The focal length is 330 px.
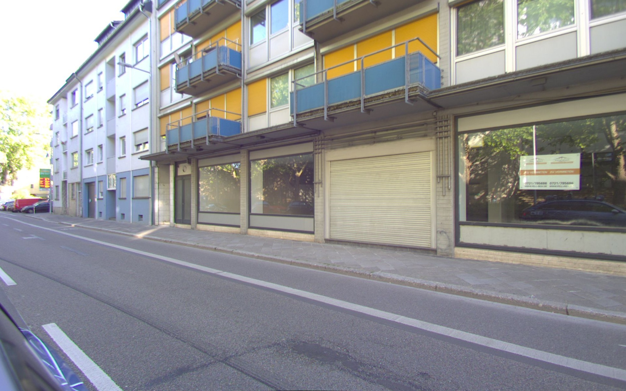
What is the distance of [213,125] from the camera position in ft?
40.2

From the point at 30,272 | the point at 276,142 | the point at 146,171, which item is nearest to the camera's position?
the point at 30,272

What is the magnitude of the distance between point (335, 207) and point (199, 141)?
20.8 feet

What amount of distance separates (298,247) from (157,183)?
1210 cm

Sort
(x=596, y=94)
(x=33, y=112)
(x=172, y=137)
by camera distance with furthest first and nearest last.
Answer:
(x=33, y=112) > (x=172, y=137) > (x=596, y=94)

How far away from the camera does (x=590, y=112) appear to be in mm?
6216

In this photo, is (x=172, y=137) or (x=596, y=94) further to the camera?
(x=172, y=137)

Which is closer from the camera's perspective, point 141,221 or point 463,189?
point 463,189

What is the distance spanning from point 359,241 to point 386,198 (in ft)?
5.04

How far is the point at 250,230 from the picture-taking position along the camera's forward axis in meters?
13.0

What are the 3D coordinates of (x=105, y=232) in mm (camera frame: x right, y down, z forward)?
(-10855, 1962, 17415)

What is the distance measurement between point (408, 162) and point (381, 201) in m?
1.29

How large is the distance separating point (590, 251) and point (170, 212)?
55.6ft

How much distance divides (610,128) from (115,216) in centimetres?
2593

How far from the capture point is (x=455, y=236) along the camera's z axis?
25.4 ft

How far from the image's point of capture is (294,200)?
68.4ft

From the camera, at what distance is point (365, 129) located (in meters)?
9.47

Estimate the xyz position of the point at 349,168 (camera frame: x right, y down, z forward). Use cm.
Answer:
(124, -77, 987)

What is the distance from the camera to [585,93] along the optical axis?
6.23 meters

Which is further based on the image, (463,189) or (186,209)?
(186,209)

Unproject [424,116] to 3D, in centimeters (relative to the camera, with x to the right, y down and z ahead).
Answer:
(297, -192, 828)

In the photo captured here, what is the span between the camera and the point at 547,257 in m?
6.63

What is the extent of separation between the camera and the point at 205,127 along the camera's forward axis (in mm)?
12505
